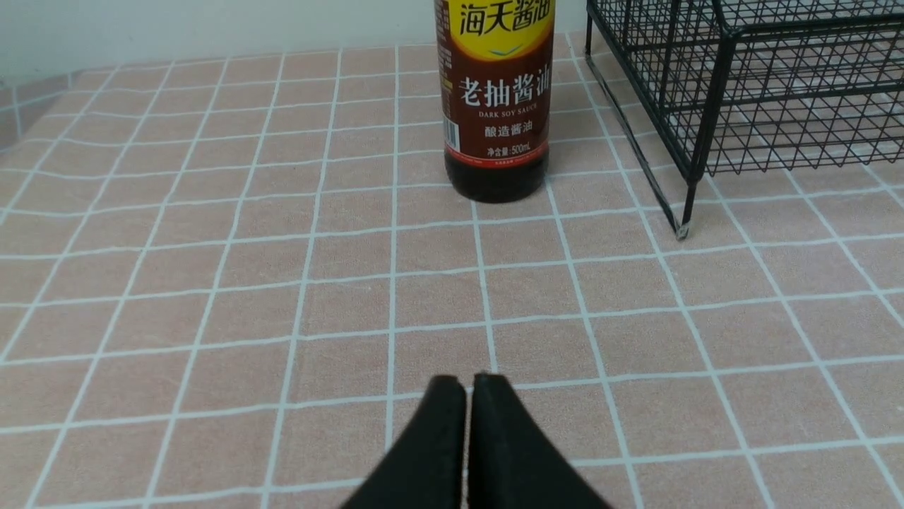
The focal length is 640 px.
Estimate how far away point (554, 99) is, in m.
0.50
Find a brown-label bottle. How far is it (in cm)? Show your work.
Location: (494, 106)
Edge pixels: (441, 101), (550, 101)
Size in the image = 550 − 441 = 109 px
True size ≈ 6.3 cm
Distance = focal length × true size ÷ size in the image = 640 × 6.3 ÷ 109 = 37.0 cm
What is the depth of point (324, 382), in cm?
30.6
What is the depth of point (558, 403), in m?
0.29
